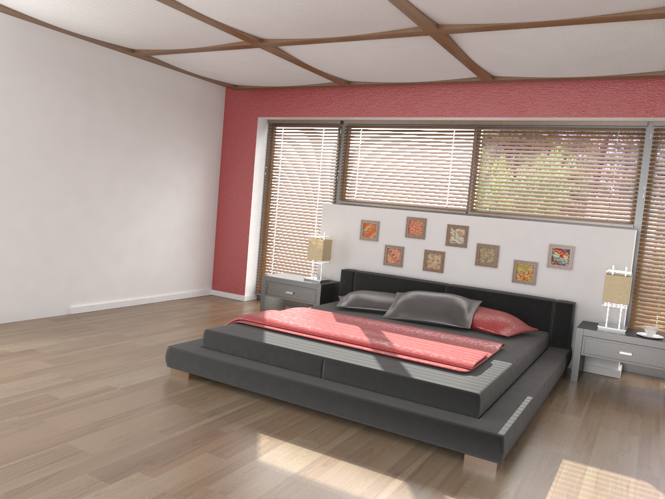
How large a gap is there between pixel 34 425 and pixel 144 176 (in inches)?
135

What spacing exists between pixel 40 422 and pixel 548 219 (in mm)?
4227

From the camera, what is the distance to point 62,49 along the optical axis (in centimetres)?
489

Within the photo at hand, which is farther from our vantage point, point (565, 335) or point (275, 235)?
point (275, 235)

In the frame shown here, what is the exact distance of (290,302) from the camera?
21.6 feet

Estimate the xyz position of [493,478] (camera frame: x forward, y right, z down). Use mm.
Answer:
(2669, 745, 1061)

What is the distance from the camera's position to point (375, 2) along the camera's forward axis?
328 centimetres

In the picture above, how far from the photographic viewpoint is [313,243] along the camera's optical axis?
18.7 feet

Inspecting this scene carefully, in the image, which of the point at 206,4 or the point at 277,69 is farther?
the point at 277,69

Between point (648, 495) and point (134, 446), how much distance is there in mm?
2379

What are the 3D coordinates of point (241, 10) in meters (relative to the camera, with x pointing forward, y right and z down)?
(3.51, -0.55, -1.46)

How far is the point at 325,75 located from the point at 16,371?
11.4 feet

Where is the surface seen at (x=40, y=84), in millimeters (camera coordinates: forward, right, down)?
(4759, -2412, -1366)

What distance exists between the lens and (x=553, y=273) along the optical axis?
4.89 meters

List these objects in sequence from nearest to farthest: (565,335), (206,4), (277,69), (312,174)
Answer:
(206,4)
(565,335)
(277,69)
(312,174)

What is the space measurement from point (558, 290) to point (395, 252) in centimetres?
152

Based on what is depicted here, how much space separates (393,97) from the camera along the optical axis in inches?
223

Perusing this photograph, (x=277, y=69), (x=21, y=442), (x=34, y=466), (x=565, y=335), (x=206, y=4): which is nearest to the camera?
(x=34, y=466)

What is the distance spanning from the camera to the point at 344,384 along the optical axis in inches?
129

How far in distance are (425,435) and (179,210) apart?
425cm

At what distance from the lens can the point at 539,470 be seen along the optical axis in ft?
9.19

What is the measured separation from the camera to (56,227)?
198 inches
